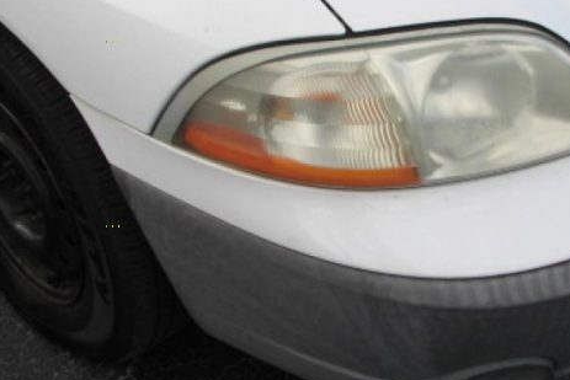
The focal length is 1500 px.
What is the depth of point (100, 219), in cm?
202.3
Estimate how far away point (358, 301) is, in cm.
181.8
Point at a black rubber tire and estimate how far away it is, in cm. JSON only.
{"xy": [48, 185], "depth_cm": 213.3}
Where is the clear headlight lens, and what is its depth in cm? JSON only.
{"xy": [395, 107], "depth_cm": 181.4}
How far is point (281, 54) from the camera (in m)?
1.80
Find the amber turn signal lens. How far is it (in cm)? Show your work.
Location: (286, 166)
Edge pixels: (182, 139), (416, 183)
Size in the image = √((416 - 182)² + (183 - 139)²) = 238 px
True size ≈ 28.9 cm
Distance from the camera = focal length × true size / size in the image = 1500 × 28.9 / 238 = 182.1 cm
